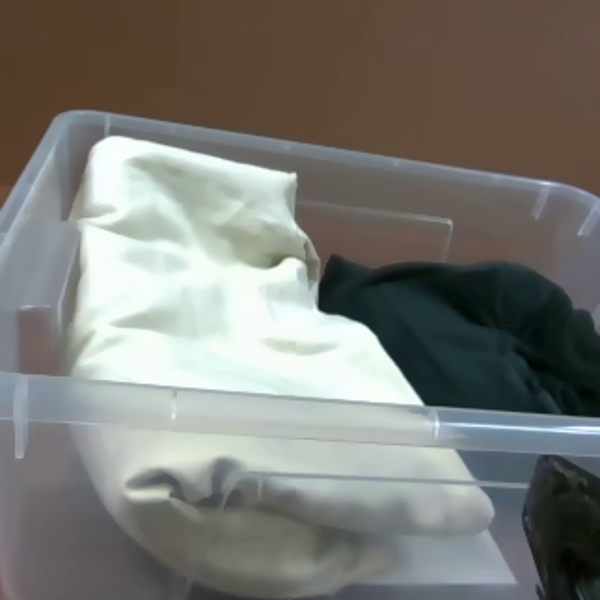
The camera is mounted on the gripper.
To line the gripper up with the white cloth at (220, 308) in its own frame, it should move 0.009 meters to the left and 0.090 meters down.
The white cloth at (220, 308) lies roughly 0.234 meters from the fingertips.
